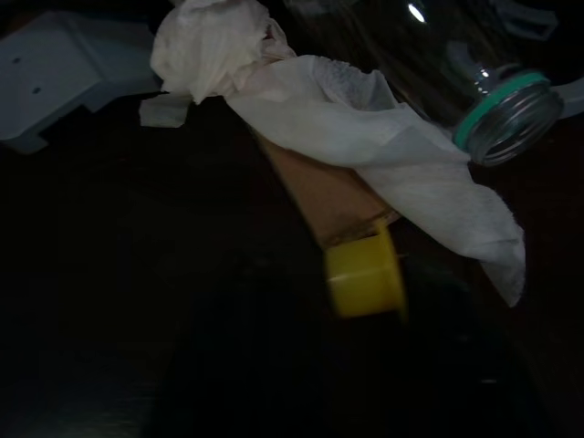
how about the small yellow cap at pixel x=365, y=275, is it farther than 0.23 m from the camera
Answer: No.
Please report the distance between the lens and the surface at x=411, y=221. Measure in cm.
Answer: The surface at x=411, y=221 sits about 13.8 cm away.
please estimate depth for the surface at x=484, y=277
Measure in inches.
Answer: I'd say 4.5 in.
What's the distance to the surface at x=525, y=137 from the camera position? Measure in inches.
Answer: About 5.4 in from the camera.
